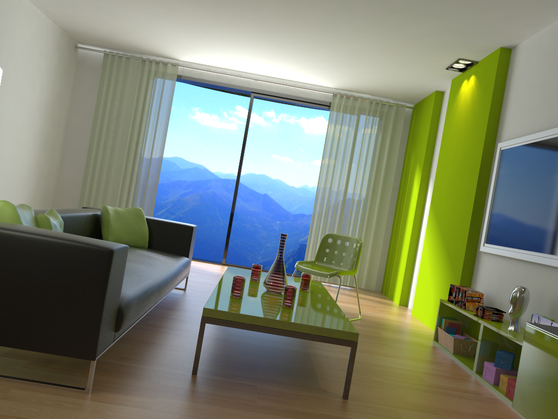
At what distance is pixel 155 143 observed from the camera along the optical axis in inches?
255

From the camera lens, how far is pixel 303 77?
626 centimetres

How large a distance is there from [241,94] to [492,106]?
9270 mm

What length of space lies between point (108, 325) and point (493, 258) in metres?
3.07

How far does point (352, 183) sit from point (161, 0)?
3350 mm

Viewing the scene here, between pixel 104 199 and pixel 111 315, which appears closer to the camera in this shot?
pixel 111 315

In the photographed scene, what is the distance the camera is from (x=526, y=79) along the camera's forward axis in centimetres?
389

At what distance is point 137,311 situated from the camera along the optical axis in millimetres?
2507

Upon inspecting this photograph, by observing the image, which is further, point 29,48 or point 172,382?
point 29,48

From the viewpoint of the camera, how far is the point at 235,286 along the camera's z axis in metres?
2.84

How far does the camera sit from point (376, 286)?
6741 mm

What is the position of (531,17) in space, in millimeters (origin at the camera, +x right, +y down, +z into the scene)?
(1888, -1435, 3620)

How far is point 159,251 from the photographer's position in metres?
4.17

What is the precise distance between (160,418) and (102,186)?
5057 mm

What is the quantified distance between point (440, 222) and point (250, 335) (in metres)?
2.55

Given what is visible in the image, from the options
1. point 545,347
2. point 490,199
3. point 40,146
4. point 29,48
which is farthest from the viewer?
point 40,146

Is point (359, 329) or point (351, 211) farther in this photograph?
point (351, 211)

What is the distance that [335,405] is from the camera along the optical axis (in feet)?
7.79

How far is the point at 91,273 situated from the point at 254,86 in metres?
5.07

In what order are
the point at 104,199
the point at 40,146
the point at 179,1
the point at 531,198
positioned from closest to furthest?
the point at 531,198
the point at 179,1
the point at 40,146
the point at 104,199

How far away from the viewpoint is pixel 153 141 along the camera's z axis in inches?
257

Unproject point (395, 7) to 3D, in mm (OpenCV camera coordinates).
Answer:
(927, -1602, 3835)

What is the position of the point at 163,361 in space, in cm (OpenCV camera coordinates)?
(-61, 81, 257)
